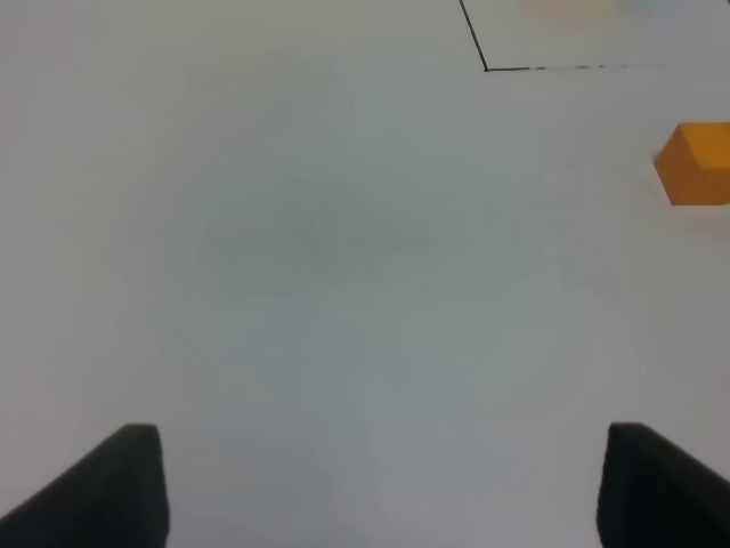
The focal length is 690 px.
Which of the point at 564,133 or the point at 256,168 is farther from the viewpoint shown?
the point at 564,133

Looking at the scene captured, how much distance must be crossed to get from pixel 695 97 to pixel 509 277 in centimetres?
23.6

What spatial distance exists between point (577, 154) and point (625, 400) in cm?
18.2

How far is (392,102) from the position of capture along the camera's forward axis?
1.589 feet

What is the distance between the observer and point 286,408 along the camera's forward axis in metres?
0.338

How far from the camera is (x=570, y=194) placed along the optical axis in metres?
0.445

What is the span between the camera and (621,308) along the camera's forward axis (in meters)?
0.394

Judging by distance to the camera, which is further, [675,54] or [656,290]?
[675,54]

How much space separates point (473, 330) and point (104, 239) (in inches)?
8.36

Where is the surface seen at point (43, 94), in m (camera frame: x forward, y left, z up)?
(0.459, 0.215, 0.121)

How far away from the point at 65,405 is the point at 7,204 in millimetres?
141

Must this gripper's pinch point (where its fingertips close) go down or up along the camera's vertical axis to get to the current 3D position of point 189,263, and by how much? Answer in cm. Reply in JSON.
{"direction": "up", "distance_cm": 3.9}

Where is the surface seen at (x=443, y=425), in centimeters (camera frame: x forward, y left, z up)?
(34.0, -3.5, -7.2)

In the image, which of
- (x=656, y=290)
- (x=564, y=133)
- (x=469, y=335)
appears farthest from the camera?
(x=564, y=133)

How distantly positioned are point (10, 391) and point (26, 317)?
4.2cm

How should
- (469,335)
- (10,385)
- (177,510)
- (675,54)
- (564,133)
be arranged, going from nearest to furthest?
(177,510), (10,385), (469,335), (564,133), (675,54)

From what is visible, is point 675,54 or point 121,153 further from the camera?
point 675,54

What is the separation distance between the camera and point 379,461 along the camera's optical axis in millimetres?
326

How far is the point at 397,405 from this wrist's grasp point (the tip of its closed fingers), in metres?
0.223

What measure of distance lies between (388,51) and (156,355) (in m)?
0.292

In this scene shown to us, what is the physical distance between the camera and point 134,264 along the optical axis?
0.383 metres

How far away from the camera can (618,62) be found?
532mm

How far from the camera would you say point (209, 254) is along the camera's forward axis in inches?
15.42

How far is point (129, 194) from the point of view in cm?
41.3

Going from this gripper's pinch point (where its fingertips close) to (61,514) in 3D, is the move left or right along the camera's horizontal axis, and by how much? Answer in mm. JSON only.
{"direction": "left", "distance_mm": 43}

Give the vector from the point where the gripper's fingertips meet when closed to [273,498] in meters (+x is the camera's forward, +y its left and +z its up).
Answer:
(0.187, 0.047, -0.068)

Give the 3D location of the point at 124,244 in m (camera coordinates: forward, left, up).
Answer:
(0.390, 0.138, 0.019)
